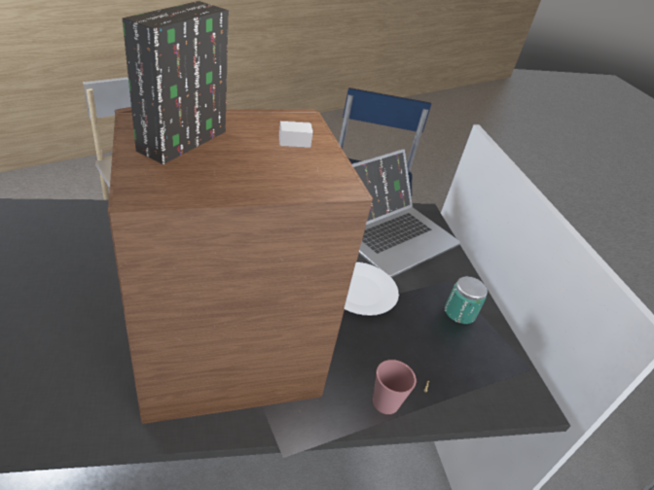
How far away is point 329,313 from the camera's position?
37.76 inches

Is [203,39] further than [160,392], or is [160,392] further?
[160,392]

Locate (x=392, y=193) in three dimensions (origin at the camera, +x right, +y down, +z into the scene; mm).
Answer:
(229, -179, 1749)

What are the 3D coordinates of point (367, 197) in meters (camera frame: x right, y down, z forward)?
(0.065, -0.077, 0.805)

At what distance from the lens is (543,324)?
4.488 ft

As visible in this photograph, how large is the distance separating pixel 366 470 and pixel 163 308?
133.4cm

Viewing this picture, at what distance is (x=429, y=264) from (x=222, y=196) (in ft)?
3.232

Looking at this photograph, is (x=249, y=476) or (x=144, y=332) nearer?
(x=144, y=332)

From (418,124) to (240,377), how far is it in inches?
74.01

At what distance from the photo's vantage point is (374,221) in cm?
171.0

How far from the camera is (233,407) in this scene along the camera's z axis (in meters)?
1.079

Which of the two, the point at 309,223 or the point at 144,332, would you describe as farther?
the point at 144,332

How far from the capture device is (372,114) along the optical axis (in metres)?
2.547

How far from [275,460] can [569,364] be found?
108.8cm

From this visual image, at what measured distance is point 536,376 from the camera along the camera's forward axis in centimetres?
130.7

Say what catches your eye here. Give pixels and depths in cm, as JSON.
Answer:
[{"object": "jar", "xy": [466, 299], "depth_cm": 135.5}, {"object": "box", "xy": [177, 78], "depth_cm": 73.7}, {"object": "laptop", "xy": [396, 219], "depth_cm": 174.0}, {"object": "block", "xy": [295, 134], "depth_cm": 88.7}]

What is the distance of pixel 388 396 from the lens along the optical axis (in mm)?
1088

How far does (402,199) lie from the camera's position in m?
1.782
